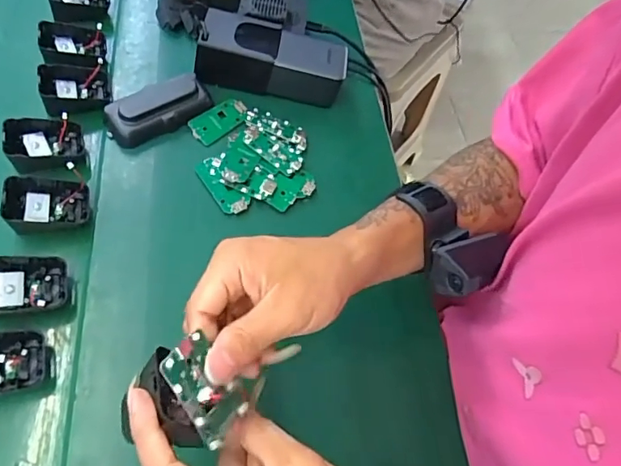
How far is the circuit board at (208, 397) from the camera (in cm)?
26.5
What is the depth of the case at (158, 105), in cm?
49.2
